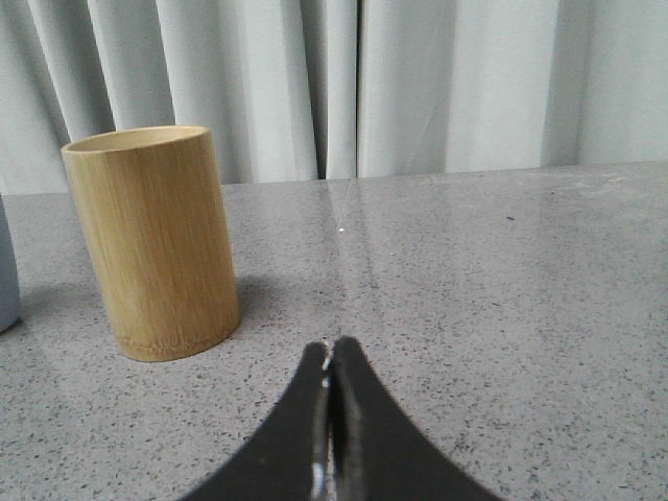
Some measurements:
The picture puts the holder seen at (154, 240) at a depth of twenty-eight centimetres.
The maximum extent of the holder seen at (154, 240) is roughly fifteen centimetres.
